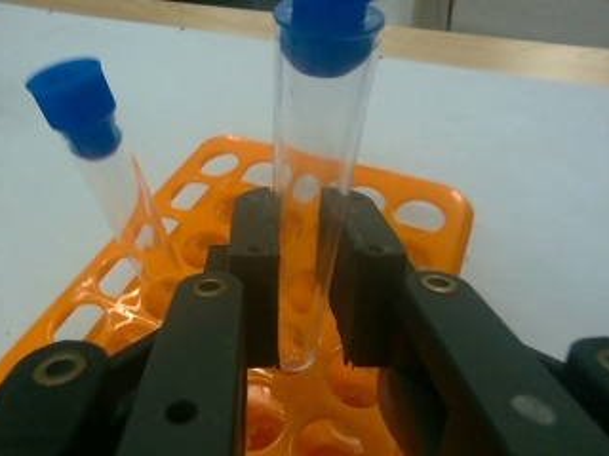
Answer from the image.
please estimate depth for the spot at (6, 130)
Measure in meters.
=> 0.30 m
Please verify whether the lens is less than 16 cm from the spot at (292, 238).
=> yes
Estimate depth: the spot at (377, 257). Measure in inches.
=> 3 in
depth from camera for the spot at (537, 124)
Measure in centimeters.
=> 27 cm
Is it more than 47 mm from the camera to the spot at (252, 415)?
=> yes
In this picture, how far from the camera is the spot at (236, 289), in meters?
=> 0.07 m
